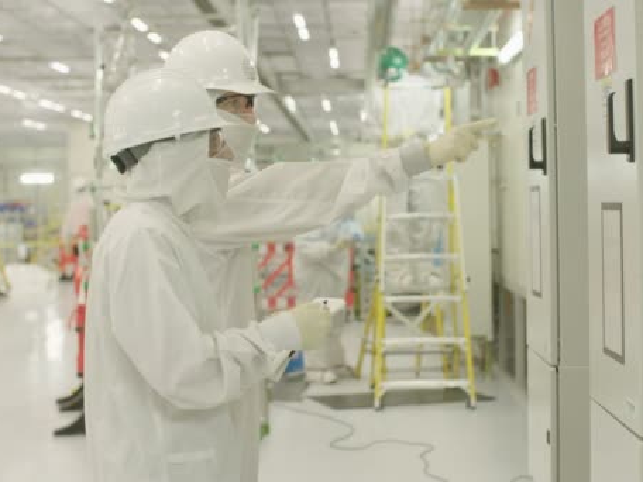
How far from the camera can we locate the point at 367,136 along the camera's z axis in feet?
34.4

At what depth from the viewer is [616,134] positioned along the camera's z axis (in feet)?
5.75

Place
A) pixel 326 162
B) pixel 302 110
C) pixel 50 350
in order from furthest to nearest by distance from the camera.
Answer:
pixel 302 110
pixel 50 350
pixel 326 162

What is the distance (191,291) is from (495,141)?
527 centimetres

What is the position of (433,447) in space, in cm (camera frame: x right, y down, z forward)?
(66, 122, 446)

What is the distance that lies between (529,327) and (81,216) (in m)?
10.9

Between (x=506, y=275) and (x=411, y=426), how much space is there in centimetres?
184

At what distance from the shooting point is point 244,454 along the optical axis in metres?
2.00

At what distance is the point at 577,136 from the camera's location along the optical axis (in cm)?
253

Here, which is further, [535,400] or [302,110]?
[302,110]

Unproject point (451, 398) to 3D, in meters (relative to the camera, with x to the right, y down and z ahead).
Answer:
(0.97, 1.16, 5.58)

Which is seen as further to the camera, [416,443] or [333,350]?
[333,350]

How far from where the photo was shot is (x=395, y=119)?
5868 millimetres

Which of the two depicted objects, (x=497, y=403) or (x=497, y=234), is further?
(x=497, y=234)

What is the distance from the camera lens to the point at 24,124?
2073cm

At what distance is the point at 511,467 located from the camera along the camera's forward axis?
4.08 meters

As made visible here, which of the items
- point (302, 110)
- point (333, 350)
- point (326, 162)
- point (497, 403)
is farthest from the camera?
point (302, 110)

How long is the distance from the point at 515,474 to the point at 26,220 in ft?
68.0

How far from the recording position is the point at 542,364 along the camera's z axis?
9.03 ft

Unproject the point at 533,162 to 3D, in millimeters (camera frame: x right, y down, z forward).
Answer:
(750, -277, 2653)

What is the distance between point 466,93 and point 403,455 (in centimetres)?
357

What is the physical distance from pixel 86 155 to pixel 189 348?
64.7 ft

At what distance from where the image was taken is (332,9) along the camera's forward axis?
9.47m
